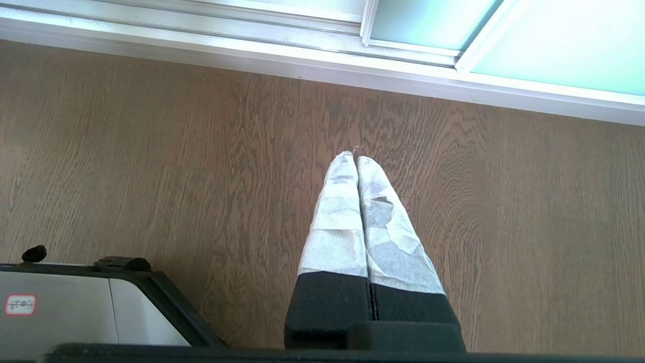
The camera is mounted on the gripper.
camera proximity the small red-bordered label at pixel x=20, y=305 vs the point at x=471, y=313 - The small red-bordered label at pixel x=20, y=305
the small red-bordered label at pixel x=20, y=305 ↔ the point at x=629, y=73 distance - 974 mm
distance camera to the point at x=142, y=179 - 648 mm
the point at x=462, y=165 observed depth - 677 mm
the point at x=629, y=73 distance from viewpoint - 568 mm
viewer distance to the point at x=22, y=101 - 667 mm
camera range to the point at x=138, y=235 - 629 mm
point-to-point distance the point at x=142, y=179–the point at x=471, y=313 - 708 mm
